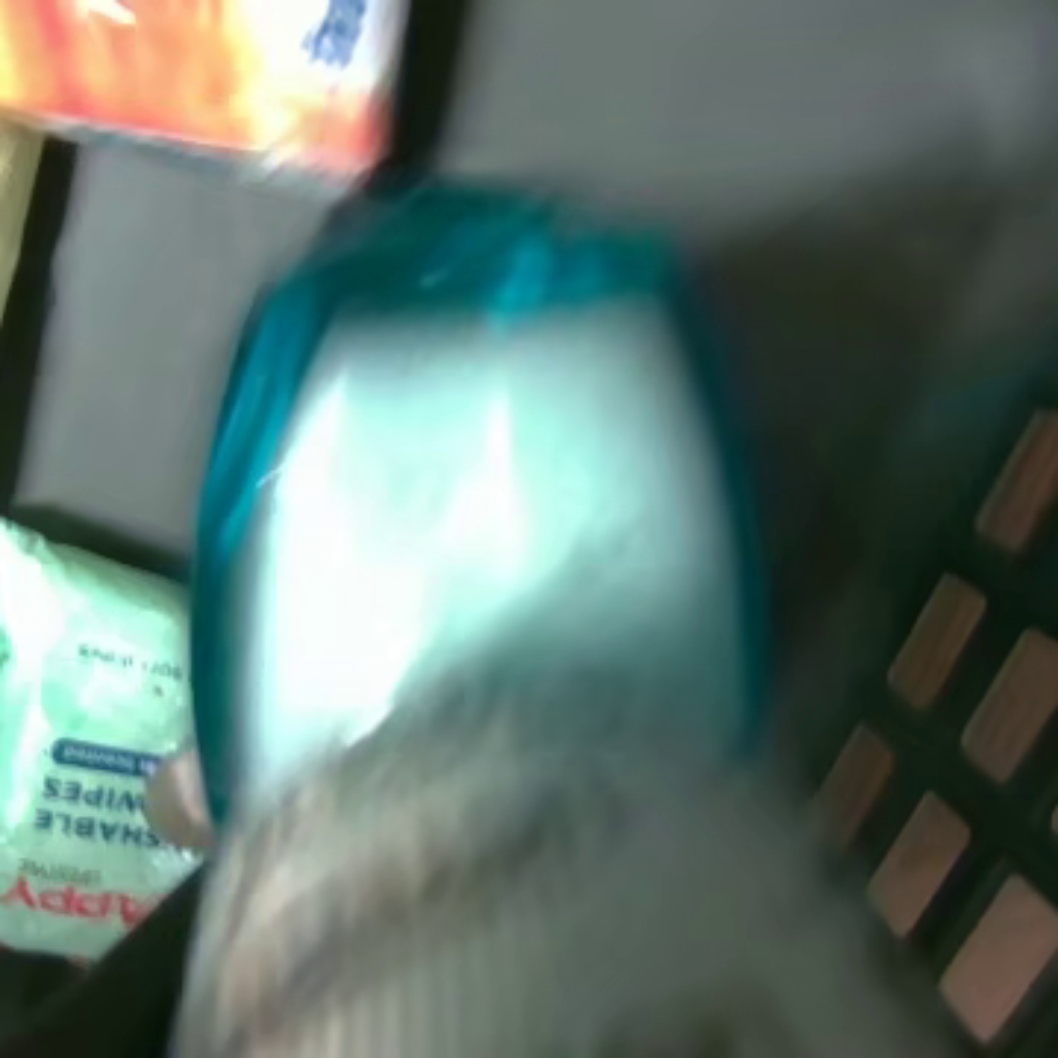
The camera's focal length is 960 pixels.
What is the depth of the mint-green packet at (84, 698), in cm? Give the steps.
True span ≈ 7.5 cm
Edges: (25, 947), (117, 564)
Span in pixels = sqrt((117 - 25)^2 + (947 - 564)^2) = 394 px
Distance from the camera = focal length * true span / span in pixels = 960 * 7.5 / 394 = 18.3 cm
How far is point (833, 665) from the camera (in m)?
0.208
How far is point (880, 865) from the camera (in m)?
0.186
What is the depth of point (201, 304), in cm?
17.6
